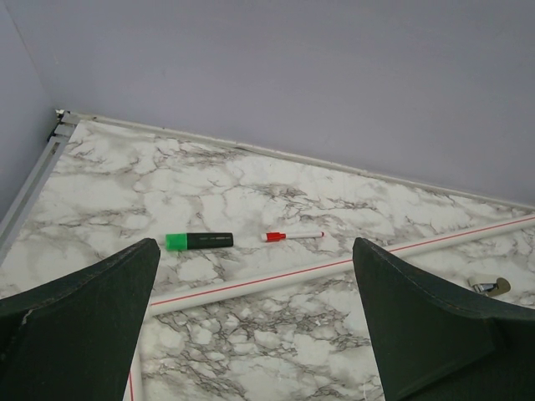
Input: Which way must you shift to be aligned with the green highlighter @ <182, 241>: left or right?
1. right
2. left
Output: 2. left
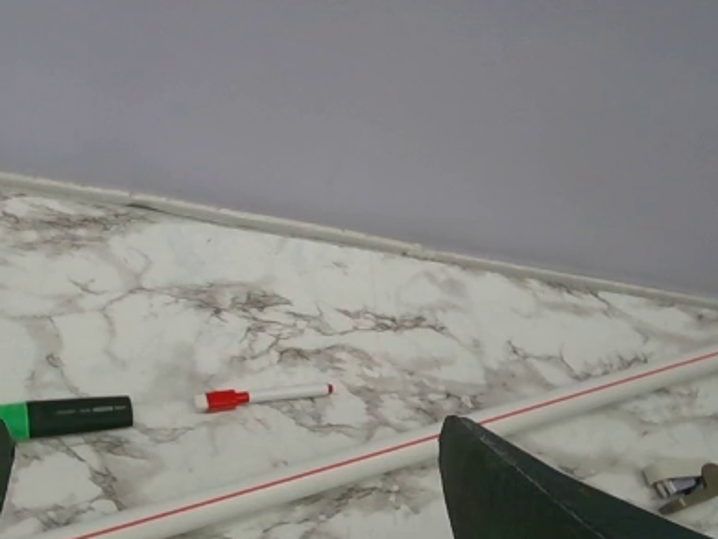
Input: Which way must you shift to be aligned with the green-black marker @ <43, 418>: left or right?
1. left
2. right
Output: 1. left
